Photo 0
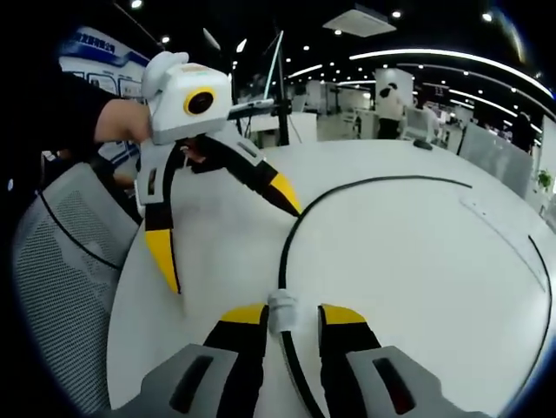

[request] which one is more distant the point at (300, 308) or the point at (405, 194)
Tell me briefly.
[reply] That would be the point at (405, 194).
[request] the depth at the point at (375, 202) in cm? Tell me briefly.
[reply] Approximately 25.5 cm.
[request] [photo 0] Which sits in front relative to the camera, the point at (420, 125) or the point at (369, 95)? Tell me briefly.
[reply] The point at (420, 125) sits closer.
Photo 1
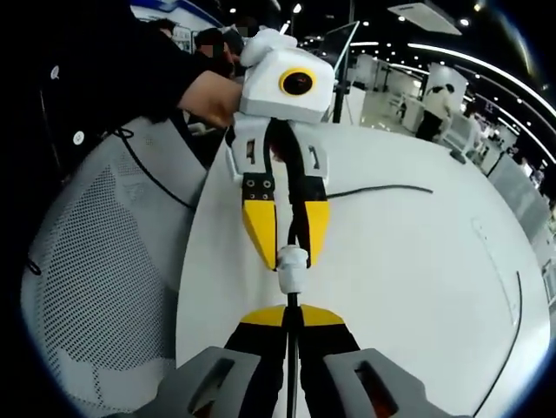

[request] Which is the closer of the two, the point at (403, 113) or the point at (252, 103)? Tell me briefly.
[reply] That would be the point at (252, 103).
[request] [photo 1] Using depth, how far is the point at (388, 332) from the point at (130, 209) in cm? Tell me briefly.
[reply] Roughly 32.8 cm.
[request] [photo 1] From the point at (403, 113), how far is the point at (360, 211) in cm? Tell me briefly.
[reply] My estimate is 400.3 cm.
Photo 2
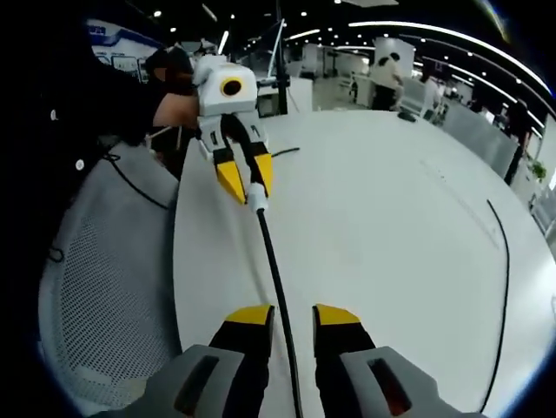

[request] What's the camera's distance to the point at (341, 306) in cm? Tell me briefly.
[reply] 18.1 cm or so.
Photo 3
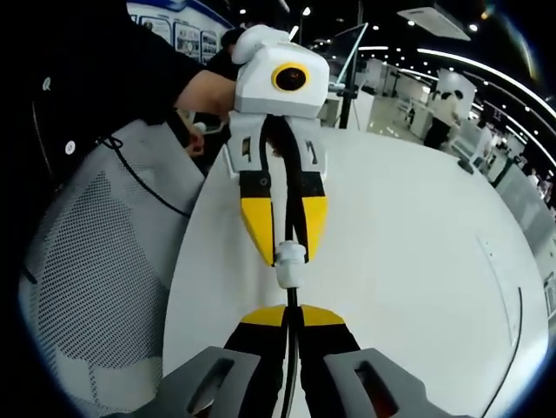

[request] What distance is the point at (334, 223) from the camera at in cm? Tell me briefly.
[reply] It's roughly 25.8 cm from the lens.
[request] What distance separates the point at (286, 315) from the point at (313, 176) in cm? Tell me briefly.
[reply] Straight line: 10.4 cm.
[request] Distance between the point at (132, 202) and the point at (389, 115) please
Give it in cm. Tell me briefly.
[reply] It's about 455.4 cm.
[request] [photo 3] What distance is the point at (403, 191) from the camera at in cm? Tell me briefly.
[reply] It's roughly 32.3 cm from the lens.
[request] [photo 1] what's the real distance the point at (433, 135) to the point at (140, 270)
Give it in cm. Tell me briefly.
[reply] The distance is about 364.9 cm.
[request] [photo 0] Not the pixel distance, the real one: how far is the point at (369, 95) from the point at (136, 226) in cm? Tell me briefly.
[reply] It comes to 544.6 cm.
